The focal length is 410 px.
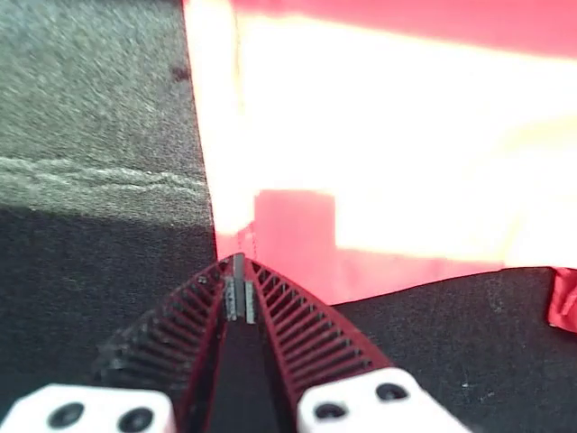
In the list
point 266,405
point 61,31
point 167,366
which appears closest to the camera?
point 167,366

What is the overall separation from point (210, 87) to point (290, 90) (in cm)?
3.4

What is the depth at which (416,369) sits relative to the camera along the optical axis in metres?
0.23

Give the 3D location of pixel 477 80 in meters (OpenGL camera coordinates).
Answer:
(0.087, 0.057, -0.180)

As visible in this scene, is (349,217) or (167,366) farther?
(349,217)

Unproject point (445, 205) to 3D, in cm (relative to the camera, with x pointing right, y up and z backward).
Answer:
(7.9, 0.3, -19.5)

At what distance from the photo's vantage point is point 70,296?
0.696ft

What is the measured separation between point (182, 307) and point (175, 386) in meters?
0.03

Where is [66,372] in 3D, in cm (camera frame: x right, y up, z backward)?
(-11.9, -9.0, -23.1)

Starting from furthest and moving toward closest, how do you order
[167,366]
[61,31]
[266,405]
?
[266,405]
[61,31]
[167,366]

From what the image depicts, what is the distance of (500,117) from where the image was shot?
7.25 inches

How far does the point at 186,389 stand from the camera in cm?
8.1

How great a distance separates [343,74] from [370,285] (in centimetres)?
10.3

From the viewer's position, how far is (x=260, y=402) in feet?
0.78

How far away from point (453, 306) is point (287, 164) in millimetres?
118

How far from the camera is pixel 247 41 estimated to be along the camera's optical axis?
170 mm

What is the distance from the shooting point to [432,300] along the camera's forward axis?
8.52 inches

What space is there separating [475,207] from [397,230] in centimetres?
3.8

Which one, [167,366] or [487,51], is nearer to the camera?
[167,366]

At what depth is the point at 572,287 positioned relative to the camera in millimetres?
209

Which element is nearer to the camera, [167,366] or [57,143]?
[167,366]

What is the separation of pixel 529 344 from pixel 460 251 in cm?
7.5

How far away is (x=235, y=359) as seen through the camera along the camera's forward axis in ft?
0.75
